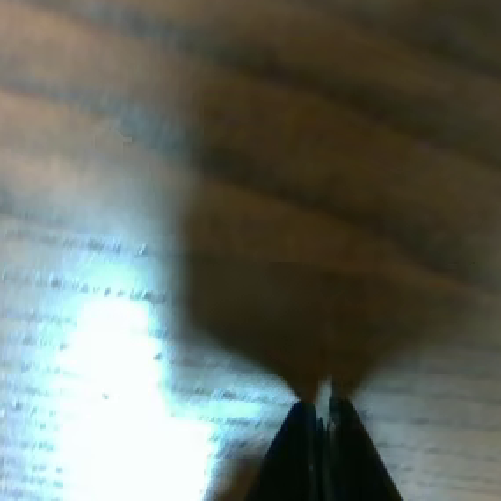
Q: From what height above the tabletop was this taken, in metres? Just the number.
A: 0.094
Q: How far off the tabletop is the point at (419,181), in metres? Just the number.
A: 0.000
